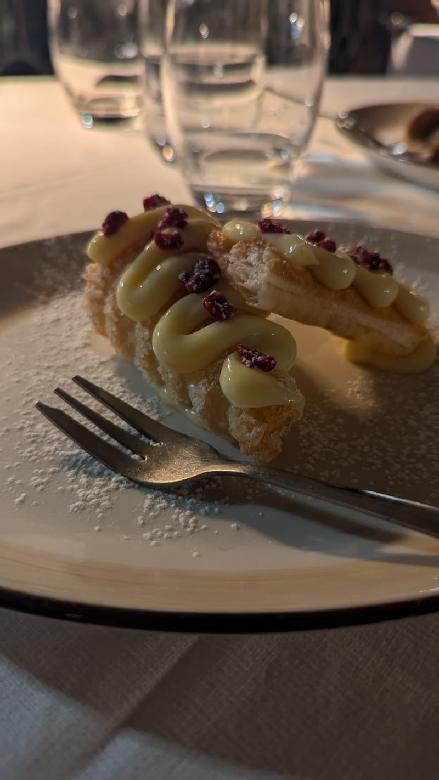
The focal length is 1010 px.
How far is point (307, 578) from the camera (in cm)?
23.4
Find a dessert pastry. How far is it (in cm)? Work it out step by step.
Position in the image: (192, 325)
Endpoints: (108, 214), (281, 439)
Apparent size = sqrt((281 - 108)^2 + (439 - 214)^2) = 284 px
Physical size: about 8.4 cm
Depth = focal length * physical size / apparent size = 1010 * 8.4 / 284 = 29.9 cm
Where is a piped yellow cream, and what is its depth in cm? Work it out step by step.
Position in the image: (337, 270)
Endpoints: (227, 223), (428, 312)
Apparent size = sqrt((428 - 227)^2 + (312 - 223)^2) = 220 px
Physical size: about 6.7 cm
Depth = focal length * physical size / apparent size = 1010 * 6.7 / 220 = 30.8 cm
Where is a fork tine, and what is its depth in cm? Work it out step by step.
Position in the image: (94, 443)
Endpoints: (36, 403), (142, 480)
Apparent size = sqrt((142 - 36)^2 + (480 - 403)^2) = 131 px
Physical size: about 3.6 cm
Depth = focal length * physical size / apparent size = 1010 * 3.6 / 131 = 27.8 cm
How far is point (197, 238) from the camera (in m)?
0.316
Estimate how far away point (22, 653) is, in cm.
23.2
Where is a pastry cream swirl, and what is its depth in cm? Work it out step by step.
Position in the image: (190, 311)
Endpoints: (119, 229), (285, 403)
Apparent size = sqrt((285 - 119)^2 + (403 - 229)^2) = 240 px
Physical size: about 7.0 cm
Depth = focal length * physical size / apparent size = 1010 * 7.0 / 240 = 29.5 cm
